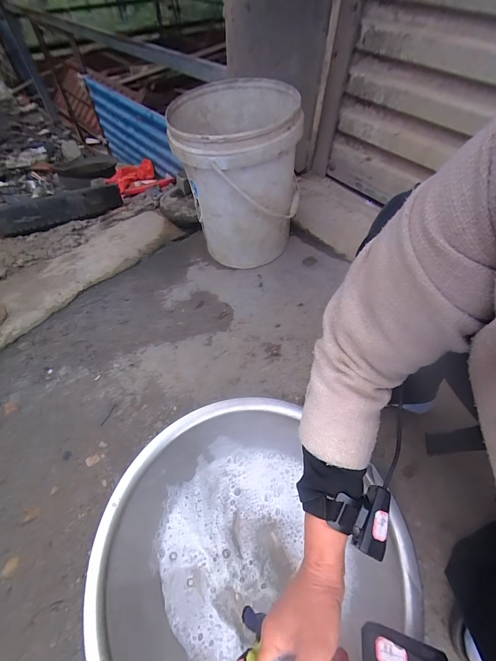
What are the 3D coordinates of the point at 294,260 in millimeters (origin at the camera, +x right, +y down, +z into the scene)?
(139, -209, 879)

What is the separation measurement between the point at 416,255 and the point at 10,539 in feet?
2.486

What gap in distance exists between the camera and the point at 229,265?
2.909 ft

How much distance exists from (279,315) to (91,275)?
22.39 inches

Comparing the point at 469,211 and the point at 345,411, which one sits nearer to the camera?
the point at 469,211

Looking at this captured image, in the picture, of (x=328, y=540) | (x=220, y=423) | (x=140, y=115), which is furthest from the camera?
(x=140, y=115)

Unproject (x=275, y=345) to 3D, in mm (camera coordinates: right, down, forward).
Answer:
(69, 36, 720)

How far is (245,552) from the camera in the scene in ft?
1.587

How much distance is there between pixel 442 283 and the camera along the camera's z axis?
0.696 ft

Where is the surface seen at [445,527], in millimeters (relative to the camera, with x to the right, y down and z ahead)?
(340, 338, 505)

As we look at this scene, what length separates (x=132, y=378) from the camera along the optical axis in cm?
69.0

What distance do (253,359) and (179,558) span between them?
1.305 feet

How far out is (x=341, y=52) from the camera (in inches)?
28.58

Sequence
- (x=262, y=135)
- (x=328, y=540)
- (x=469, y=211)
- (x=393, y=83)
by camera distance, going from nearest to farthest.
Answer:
(x=469, y=211) < (x=328, y=540) < (x=262, y=135) < (x=393, y=83)

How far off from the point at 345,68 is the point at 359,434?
0.895m

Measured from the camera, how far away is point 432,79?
646 millimetres

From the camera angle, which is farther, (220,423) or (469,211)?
(220,423)

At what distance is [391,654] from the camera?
0.885 feet

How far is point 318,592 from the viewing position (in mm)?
280

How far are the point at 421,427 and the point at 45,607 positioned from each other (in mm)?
714

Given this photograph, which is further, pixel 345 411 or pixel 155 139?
pixel 155 139

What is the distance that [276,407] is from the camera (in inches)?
19.88

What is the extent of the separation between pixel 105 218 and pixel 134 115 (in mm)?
1263
